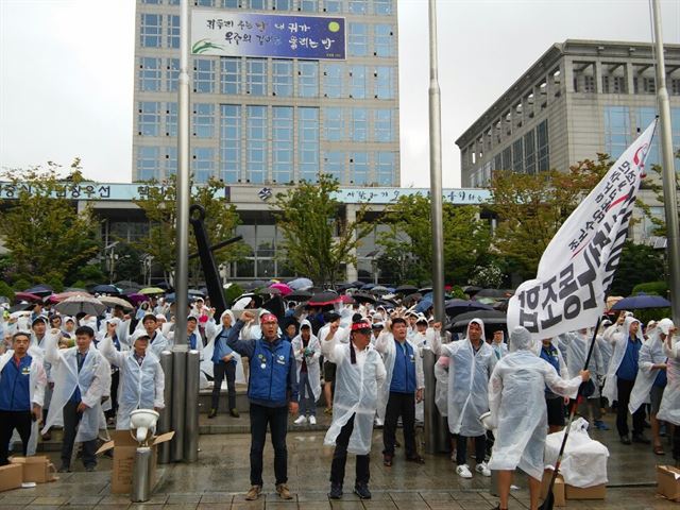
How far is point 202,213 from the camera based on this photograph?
372 inches

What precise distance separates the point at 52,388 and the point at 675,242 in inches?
385

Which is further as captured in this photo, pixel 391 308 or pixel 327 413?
pixel 391 308

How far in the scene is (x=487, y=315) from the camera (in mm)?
9148

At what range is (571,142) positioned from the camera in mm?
51156

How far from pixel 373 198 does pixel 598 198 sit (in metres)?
38.8

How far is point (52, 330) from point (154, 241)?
23696mm

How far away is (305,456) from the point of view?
8398 mm

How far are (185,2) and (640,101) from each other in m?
52.8

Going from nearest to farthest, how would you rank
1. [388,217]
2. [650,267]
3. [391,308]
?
1. [391,308]
2. [650,267]
3. [388,217]

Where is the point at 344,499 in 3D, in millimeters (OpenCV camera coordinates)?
(51, 2588, 6438)

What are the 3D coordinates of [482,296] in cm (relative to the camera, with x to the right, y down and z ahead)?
(487, 143, 2078)

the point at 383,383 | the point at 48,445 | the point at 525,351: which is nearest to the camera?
the point at 525,351

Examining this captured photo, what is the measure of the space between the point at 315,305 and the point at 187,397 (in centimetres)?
547

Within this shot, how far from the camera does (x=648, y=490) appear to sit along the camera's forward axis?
6949mm

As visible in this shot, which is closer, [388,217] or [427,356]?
[427,356]

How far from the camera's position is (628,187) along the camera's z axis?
545 cm

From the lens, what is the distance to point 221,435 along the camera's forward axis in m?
9.65

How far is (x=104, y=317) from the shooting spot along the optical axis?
50.2 ft

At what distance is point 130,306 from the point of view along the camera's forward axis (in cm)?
1594

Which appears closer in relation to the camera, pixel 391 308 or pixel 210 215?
pixel 391 308

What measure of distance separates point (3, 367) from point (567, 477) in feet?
21.3

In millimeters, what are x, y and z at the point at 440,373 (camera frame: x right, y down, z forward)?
(1360, 1604, 8250)
